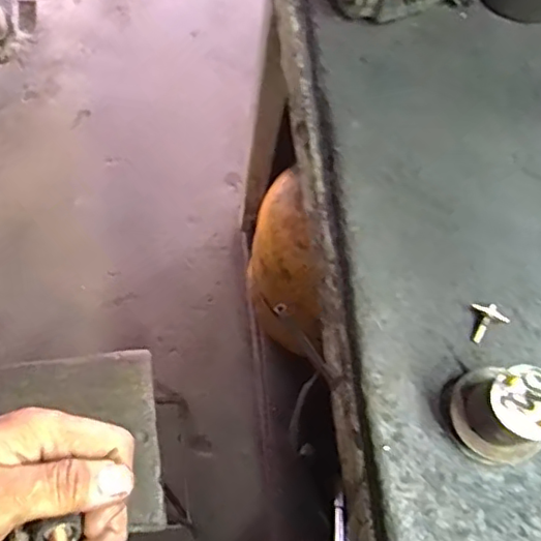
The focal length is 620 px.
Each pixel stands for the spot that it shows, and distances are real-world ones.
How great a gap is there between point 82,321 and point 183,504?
47.1 centimetres

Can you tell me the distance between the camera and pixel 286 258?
94.5cm

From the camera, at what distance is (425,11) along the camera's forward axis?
67.6 cm

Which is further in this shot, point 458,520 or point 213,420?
point 213,420

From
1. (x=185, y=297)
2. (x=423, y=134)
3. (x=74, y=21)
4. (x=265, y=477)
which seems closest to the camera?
(x=423, y=134)

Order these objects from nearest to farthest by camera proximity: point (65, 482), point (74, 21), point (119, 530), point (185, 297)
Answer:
point (65, 482), point (119, 530), point (185, 297), point (74, 21)

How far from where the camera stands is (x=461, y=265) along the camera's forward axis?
1.868 ft

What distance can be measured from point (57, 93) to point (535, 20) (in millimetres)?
1295

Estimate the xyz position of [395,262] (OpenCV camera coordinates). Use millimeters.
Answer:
(109, -7, 569)

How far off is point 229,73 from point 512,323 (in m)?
1.251

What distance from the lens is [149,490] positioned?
806mm

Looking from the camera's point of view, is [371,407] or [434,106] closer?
[371,407]

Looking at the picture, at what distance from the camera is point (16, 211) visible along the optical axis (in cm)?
148.2

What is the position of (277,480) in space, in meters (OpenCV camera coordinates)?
(0.011, 0.424, 1.257)

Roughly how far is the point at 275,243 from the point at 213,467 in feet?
1.921

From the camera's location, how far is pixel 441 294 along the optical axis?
0.564 meters

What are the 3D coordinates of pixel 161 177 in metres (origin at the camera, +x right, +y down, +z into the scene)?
(-0.273, -0.231, 1.521)

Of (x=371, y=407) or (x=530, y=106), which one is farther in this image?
(x=530, y=106)

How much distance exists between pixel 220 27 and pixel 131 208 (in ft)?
1.902

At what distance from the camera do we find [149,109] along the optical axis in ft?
5.241

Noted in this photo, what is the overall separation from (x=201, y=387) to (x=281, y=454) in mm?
233

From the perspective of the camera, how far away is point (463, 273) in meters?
0.568

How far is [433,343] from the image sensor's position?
0.550 metres
